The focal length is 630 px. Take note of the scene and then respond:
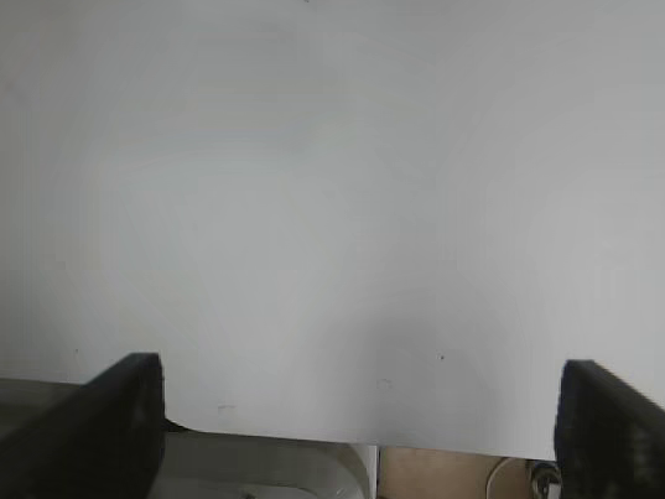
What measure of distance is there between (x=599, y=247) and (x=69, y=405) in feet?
0.920

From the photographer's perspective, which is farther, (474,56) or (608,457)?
(474,56)

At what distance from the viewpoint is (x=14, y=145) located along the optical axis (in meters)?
0.344

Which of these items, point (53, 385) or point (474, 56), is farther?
point (53, 385)

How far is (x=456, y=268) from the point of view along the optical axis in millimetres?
327

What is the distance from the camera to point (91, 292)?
0.350 meters

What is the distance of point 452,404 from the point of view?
0.335m

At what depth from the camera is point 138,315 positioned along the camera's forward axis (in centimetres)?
34.9

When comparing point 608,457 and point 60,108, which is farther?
point 60,108

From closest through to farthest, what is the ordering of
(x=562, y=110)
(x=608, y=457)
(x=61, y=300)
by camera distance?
(x=608, y=457) < (x=562, y=110) < (x=61, y=300)

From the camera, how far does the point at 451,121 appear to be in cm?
31.7

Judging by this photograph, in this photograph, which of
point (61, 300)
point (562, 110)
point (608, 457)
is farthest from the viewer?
point (61, 300)

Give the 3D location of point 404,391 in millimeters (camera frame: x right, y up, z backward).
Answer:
(38, -76, -337)

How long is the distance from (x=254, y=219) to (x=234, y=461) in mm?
133

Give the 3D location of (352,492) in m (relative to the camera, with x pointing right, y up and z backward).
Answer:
(0.011, -0.133, -0.352)

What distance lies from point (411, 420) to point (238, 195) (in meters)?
0.150

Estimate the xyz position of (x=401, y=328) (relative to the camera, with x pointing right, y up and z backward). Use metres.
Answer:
(0.037, -0.042, -0.334)

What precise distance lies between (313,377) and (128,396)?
0.243m

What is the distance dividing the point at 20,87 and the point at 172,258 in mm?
118

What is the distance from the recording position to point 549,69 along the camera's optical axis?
1.007ft

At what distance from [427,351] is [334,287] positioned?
59mm

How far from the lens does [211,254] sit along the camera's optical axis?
1.117 ft

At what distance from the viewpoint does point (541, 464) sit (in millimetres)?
345
